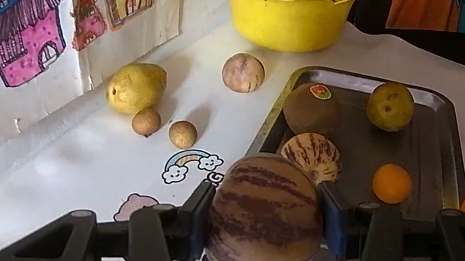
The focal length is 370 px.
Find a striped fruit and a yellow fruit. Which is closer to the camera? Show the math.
Striped fruit: pixel (263, 227), depth ≈ 11.6 cm
Yellow fruit: pixel (389, 108), depth ≈ 36.4 cm
Depths: 11.6 < 36.4
Closer to the camera: striped fruit
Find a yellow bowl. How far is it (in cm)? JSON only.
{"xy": [280, 24], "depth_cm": 47.9}
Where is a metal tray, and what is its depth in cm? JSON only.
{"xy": [428, 147], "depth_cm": 37.4}
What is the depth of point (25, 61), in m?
0.279
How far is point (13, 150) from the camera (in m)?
0.291
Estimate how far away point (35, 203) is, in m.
0.266
